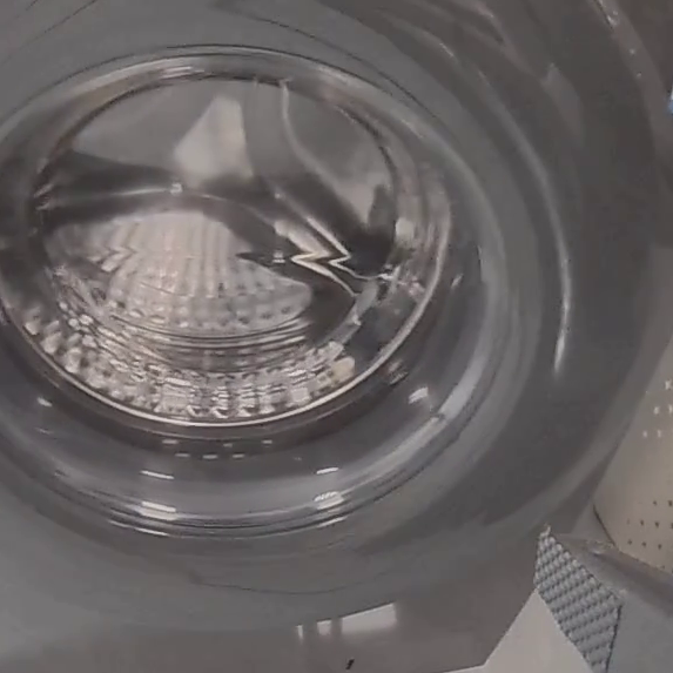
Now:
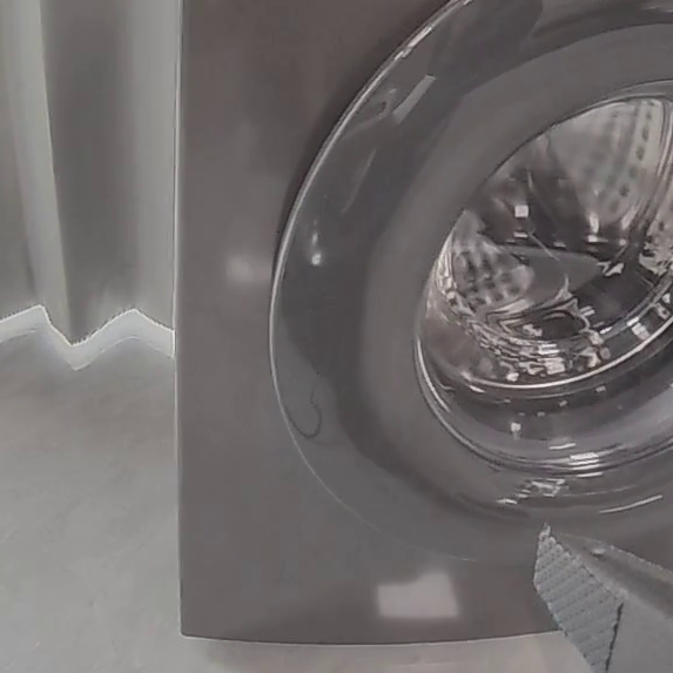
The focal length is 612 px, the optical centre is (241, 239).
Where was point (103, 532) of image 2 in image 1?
out of view
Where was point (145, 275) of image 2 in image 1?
out of view
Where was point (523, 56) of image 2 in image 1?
out of view
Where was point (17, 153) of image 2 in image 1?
out of view
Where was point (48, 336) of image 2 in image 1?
out of view
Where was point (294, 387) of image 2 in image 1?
out of view
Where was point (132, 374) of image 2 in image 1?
out of view
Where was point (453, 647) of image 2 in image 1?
out of view
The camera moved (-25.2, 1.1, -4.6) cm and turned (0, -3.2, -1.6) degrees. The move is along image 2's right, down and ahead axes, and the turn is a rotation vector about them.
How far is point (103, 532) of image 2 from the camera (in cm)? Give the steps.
Match in image 1: out of view, so can't triangulate
Depth by eye: about 70.8 cm
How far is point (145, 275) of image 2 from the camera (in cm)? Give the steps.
Match in image 1: out of view, so can't triangulate
Depth by eye: about 100.3 cm
